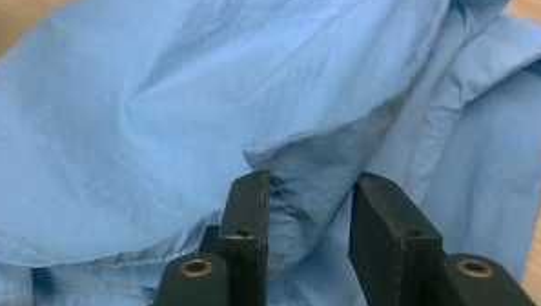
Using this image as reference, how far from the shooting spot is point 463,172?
0.547ft

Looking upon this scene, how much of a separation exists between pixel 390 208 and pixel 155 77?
133 millimetres

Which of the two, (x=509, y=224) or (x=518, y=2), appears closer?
(x=509, y=224)

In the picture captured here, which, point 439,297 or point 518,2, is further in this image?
point 518,2

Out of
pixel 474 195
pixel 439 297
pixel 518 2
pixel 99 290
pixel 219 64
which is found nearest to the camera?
pixel 439 297

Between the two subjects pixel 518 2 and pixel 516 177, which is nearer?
pixel 516 177

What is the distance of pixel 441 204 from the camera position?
0.528 ft

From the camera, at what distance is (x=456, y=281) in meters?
0.062

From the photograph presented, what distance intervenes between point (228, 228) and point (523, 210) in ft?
0.460

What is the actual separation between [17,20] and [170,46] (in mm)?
116

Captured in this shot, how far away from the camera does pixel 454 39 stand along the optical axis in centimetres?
17.3

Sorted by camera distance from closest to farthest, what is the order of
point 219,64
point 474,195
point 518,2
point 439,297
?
1. point 439,297
2. point 474,195
3. point 219,64
4. point 518,2

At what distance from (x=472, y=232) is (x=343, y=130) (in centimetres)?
9.2

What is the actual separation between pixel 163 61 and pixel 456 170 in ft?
0.452

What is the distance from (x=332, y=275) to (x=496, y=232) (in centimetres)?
7.4

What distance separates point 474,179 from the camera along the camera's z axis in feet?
0.542

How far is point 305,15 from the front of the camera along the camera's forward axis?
196mm

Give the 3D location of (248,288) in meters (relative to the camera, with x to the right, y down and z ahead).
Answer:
(-0.004, 0.025, 0.073)

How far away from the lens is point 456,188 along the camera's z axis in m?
0.164

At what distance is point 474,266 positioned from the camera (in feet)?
0.221

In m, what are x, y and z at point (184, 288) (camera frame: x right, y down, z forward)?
(-0.014, 0.022, 0.063)

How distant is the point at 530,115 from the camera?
7.07 inches

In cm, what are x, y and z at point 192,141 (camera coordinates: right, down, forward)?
(-3.2, -0.5, 16.4)
